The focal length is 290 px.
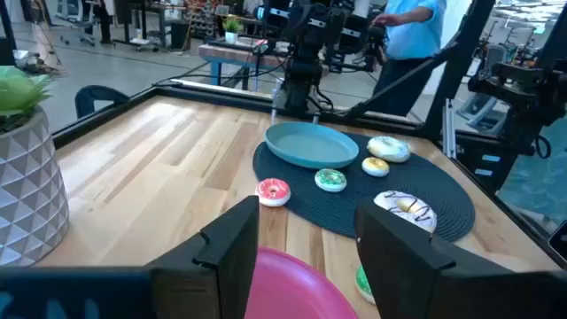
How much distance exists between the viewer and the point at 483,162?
787mm

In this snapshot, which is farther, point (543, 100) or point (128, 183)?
point (543, 100)

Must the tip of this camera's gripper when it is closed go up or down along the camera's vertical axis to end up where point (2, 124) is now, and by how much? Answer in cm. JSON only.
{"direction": "up", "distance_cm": 4.8}

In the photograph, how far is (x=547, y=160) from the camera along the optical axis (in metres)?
2.134

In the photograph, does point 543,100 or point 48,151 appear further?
point 543,100

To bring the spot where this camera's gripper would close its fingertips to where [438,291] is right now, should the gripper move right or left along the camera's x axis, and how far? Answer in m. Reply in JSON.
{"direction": "right", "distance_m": 0.021}

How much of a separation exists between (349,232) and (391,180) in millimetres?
190

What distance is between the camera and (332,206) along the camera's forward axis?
416 millimetres

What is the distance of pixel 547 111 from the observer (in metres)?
0.727

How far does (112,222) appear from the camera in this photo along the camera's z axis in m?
0.328

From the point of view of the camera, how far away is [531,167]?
2.191 meters

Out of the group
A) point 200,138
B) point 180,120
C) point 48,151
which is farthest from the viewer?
point 180,120

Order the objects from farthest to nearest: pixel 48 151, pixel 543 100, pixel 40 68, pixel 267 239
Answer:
pixel 40 68
pixel 543 100
pixel 267 239
pixel 48 151

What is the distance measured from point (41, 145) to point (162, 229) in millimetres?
143

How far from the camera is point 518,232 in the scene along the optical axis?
429mm

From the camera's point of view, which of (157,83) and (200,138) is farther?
(157,83)

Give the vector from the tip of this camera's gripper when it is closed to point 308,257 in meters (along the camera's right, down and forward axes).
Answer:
(0.016, 0.089, 0.216)

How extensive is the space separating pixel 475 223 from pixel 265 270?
345 millimetres

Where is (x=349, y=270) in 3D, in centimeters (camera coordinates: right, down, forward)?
(7.1, 12.0, 31.6)

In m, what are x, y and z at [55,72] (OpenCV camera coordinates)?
(-2.783, -1.089, 3.427)

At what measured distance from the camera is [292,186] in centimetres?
45.0

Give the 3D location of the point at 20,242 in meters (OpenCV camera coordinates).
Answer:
(-0.230, 0.070, 0.247)

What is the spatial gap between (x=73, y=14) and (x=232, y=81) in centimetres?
419.3

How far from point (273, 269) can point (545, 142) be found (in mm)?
901

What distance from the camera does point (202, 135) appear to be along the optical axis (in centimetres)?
57.7

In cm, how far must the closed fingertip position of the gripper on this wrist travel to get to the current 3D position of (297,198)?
31.5

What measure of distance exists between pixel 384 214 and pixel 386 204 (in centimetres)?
32.2
